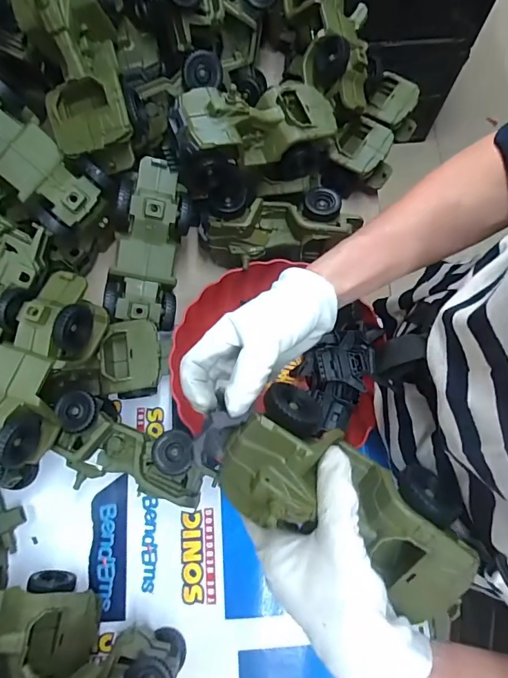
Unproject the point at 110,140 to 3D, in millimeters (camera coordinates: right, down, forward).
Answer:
(-138, -190, 416)

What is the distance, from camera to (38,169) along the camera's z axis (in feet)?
1.439

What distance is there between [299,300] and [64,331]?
0.757ft

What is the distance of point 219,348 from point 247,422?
0.201ft

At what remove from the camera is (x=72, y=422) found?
449mm

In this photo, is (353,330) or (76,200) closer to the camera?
(76,200)

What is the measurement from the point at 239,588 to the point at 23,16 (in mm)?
610

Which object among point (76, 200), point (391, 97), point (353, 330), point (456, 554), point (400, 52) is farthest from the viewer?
point (400, 52)

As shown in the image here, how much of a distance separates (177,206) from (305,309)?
236 mm

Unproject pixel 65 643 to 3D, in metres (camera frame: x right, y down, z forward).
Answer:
(-0.177, 0.285, 0.408)

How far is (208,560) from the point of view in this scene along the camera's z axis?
1.581 feet

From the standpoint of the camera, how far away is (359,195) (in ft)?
1.966

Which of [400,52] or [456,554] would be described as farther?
[400,52]

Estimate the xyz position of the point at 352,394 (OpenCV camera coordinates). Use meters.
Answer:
(0.114, 0.064, 0.498)

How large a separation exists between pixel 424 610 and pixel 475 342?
7.11 inches

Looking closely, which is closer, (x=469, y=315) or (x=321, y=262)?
(x=469, y=315)

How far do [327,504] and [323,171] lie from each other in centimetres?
46.4

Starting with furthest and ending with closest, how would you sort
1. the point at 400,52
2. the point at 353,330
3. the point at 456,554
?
the point at 400,52 > the point at 353,330 > the point at 456,554

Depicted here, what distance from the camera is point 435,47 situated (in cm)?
109.0

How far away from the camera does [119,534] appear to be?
1.608 feet

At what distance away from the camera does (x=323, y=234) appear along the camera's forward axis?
494mm

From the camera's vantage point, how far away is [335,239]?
49.7cm

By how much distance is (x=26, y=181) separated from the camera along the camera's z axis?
0.437 metres
